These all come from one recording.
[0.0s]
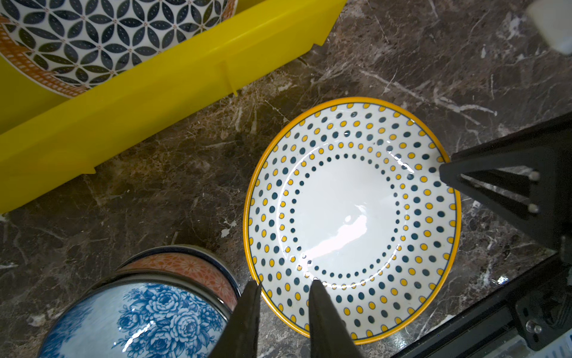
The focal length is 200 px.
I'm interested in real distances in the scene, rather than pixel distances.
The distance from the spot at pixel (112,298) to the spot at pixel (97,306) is 9mm.
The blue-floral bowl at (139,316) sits 162mm from the camera.
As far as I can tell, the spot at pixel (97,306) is 131mm from the camera.
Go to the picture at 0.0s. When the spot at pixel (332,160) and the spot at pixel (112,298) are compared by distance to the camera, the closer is the spot at pixel (112,298).
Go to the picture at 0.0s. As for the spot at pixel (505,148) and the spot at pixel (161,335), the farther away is the spot at pixel (161,335).
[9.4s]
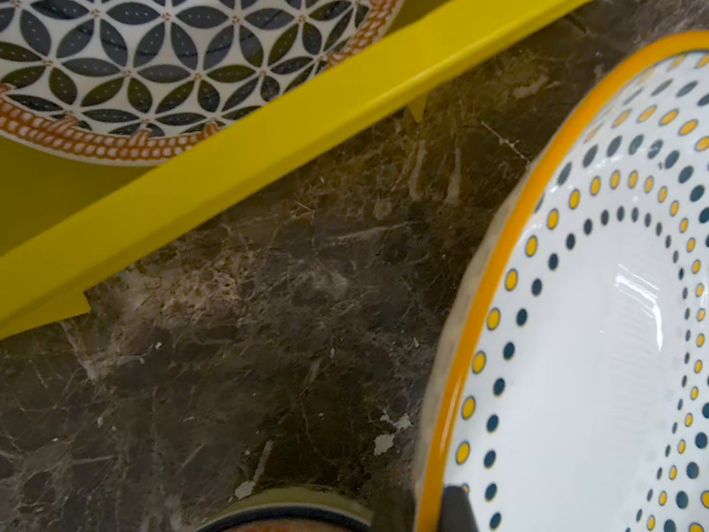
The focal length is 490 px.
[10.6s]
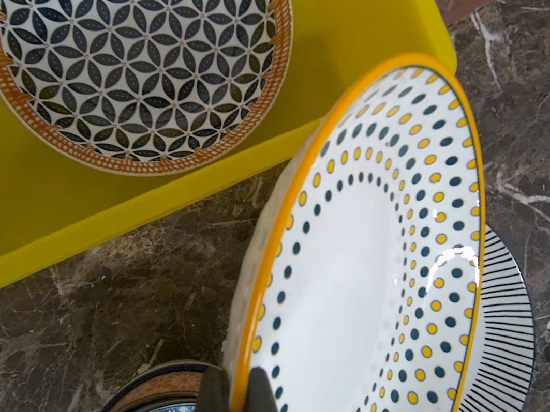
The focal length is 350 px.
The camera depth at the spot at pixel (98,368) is 243mm.
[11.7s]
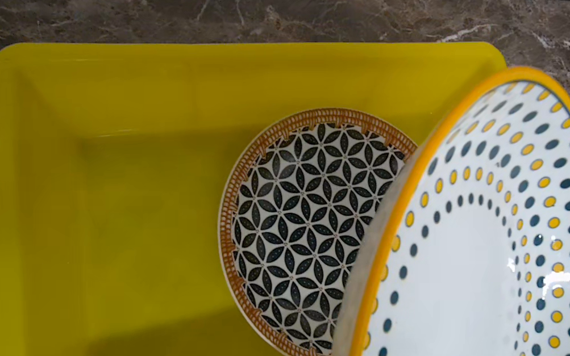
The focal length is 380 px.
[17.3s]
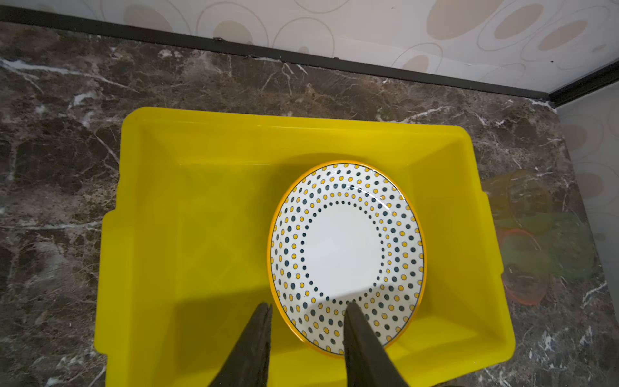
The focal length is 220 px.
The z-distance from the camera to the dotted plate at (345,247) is 274mm.
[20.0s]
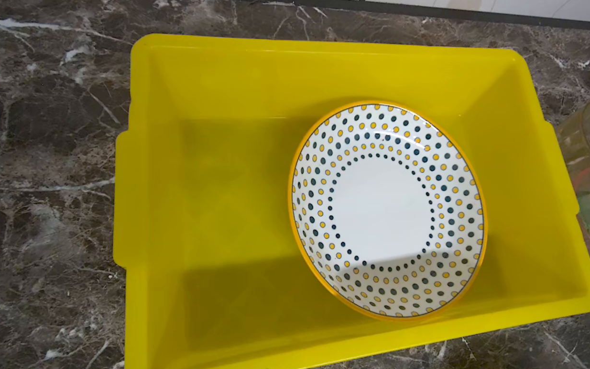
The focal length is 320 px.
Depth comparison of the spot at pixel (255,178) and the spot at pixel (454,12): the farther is the spot at pixel (454,12).
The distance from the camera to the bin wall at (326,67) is 303mm.
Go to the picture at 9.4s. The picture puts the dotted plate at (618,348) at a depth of 151mm.
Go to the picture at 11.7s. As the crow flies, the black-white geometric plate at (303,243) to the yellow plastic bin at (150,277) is 120mm.
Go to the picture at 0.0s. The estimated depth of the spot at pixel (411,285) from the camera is 201mm.
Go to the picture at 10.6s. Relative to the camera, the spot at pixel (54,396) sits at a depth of 234mm.
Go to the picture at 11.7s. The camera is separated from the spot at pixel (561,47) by 472mm.
